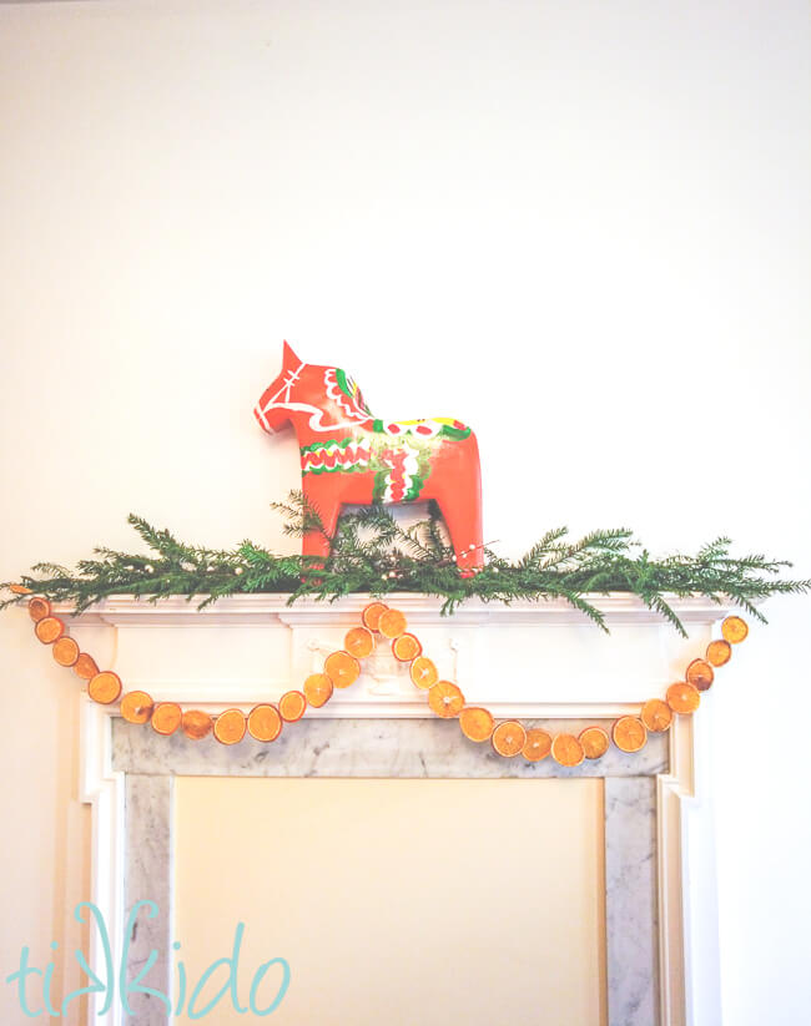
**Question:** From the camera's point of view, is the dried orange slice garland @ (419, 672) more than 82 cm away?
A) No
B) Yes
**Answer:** B) Yes

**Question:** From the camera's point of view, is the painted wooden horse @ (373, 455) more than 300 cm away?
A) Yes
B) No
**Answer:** B) No

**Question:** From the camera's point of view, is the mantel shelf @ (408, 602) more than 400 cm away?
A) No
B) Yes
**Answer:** A) No

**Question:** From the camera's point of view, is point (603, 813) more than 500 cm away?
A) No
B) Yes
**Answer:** A) No

